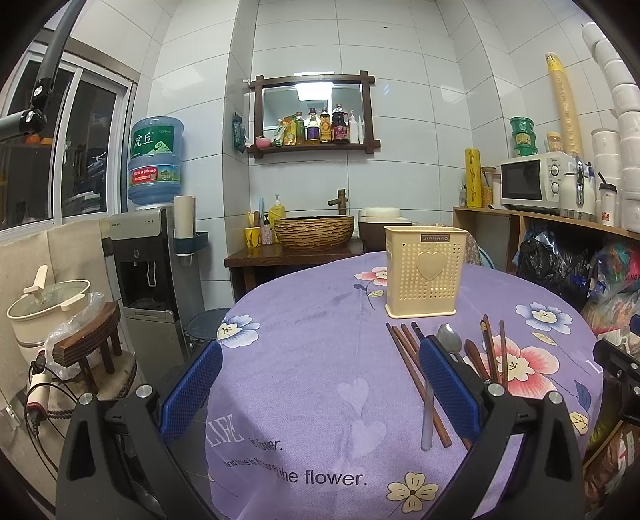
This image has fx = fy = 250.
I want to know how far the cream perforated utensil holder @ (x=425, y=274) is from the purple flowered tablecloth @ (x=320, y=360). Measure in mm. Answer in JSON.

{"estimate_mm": 221}

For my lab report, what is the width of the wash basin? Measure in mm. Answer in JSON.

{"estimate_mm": 143}

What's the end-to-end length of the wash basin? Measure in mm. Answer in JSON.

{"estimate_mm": 354}

